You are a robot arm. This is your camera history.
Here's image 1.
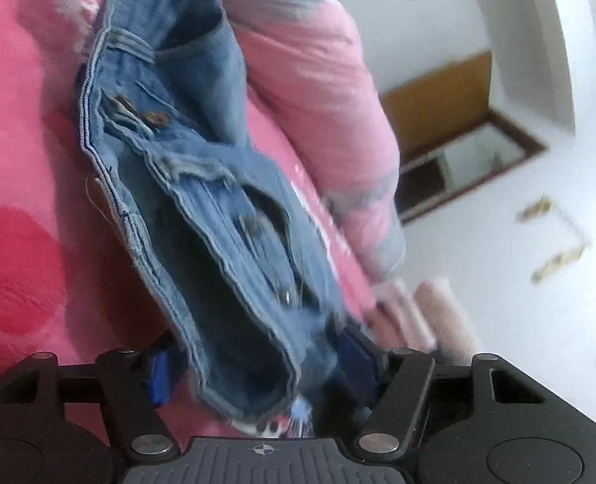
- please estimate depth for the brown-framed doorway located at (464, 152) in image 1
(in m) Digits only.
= 2.94
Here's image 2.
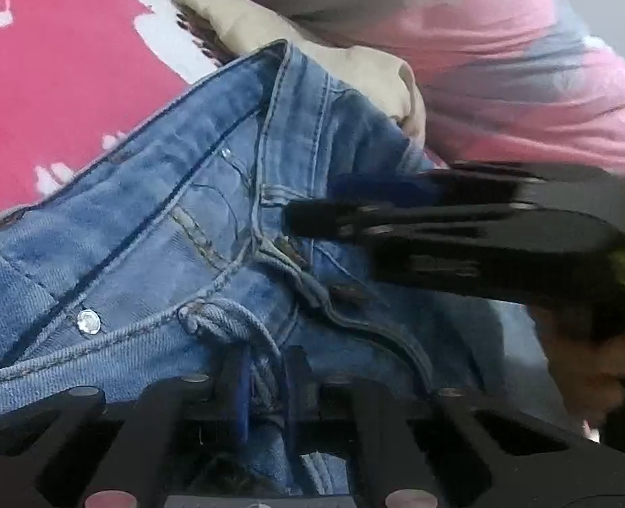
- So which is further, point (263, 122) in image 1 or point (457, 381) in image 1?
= point (263, 122) in image 1
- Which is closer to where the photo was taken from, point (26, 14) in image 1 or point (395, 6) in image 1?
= point (26, 14) in image 1
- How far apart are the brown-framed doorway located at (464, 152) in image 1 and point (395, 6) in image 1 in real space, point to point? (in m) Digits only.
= 1.31
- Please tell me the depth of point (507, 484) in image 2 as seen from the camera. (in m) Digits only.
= 0.06
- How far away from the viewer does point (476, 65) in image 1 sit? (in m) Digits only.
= 2.30
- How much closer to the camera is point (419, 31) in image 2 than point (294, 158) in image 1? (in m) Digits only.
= 0.42
